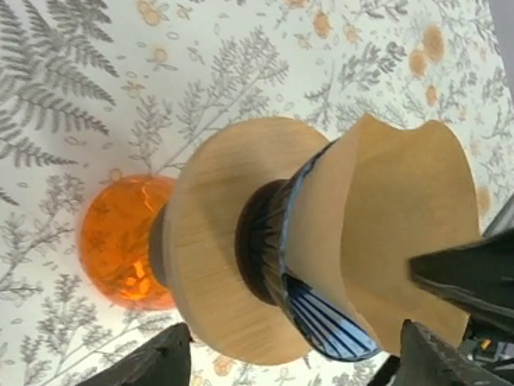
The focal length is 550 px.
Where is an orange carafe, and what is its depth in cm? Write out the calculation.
Pixel: (117, 222)
Endpoints: (126, 177), (126, 307)
Size in the image = 307 - 177 = 130 px
Actual size: about 8.5 cm
Depth = focal length * actual size / size in the image = 550 * 8.5 / 130 = 36.0 cm
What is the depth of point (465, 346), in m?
0.65
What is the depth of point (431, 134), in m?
0.23
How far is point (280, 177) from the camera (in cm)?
25.9
